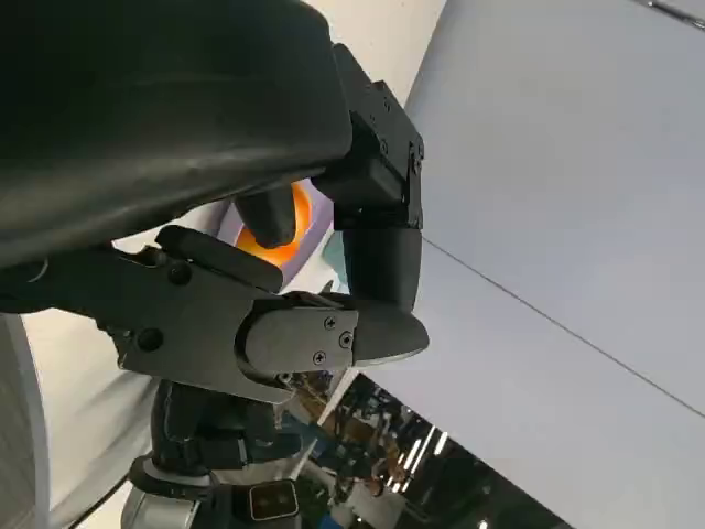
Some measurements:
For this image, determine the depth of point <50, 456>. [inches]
11.6 inches

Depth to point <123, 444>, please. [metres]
0.399 metres

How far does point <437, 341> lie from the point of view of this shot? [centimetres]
77.3 centimetres

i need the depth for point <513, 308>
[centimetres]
67.2 centimetres

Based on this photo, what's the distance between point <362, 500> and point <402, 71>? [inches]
148.5 inches

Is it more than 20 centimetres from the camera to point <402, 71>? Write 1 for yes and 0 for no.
1

